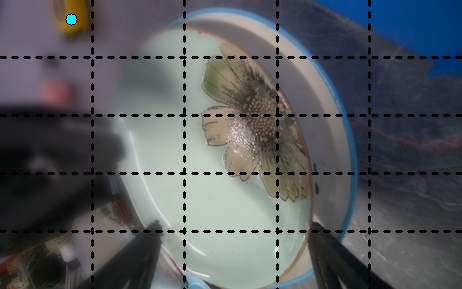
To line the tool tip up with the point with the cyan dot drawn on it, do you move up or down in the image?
up

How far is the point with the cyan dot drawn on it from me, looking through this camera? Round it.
about 22 cm

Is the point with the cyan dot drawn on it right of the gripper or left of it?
left

